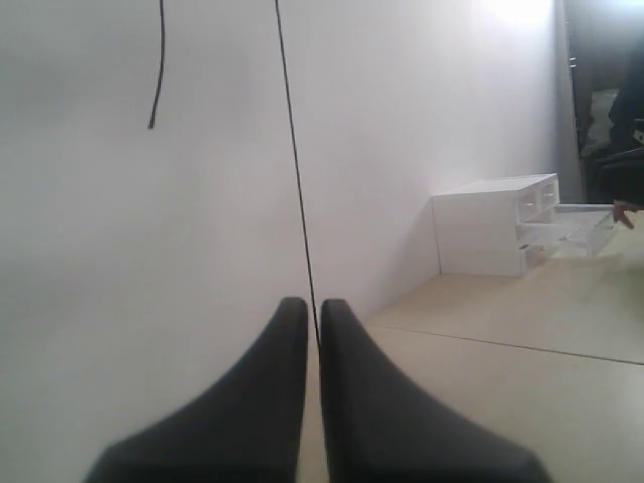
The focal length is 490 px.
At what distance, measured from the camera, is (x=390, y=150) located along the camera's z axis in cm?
125.1

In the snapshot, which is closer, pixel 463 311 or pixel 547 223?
pixel 463 311

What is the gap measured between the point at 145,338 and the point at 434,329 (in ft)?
1.970

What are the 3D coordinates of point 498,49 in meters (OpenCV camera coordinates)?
(0.634, -0.601, 1.773)

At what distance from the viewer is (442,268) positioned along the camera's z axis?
145.5 cm

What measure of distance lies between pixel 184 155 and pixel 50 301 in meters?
0.285

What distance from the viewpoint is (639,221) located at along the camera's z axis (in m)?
1.688

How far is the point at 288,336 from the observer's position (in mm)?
95

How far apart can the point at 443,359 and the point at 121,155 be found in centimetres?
65.7

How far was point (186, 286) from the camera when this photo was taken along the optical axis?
2.657 feet

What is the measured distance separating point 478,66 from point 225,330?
1.241 meters

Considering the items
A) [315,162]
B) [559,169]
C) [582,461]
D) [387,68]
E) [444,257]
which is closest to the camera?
[582,461]

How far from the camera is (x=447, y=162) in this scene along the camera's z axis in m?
1.480

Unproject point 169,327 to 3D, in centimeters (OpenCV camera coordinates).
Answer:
(-24.0, 17.3, 79.2)

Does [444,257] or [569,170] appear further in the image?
[569,170]

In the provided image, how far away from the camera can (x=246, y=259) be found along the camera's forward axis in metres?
0.904

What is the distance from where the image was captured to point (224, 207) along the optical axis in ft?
2.818

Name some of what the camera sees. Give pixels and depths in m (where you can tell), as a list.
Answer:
- white drawer box [498,231]: 1.327 m
- string [296,161]
